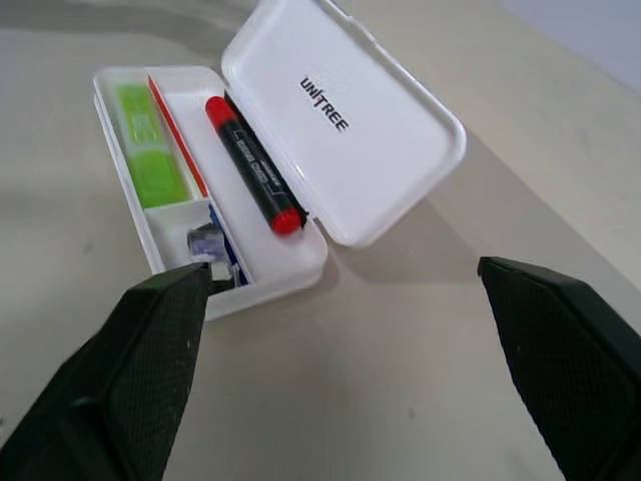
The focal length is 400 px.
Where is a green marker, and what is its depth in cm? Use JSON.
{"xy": [158, 184], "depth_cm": 22.1}
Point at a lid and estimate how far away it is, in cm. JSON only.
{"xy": [355, 134], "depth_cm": 22.5}
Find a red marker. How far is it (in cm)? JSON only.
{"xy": [281, 214], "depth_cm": 22.0}
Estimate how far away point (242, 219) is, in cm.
24.0
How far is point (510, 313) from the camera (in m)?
0.087
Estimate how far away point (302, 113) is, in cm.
25.2
